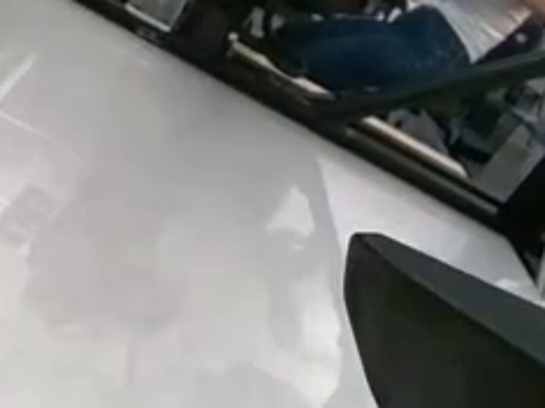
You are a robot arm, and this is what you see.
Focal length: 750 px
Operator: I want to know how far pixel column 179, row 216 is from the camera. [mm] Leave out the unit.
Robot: 491
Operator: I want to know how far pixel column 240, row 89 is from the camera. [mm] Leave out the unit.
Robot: 771
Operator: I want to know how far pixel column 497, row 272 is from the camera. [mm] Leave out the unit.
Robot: 743
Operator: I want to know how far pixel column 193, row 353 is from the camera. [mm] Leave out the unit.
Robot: 383
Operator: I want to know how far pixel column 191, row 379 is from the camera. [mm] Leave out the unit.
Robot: 367
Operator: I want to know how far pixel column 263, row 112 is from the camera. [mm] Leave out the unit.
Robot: 767
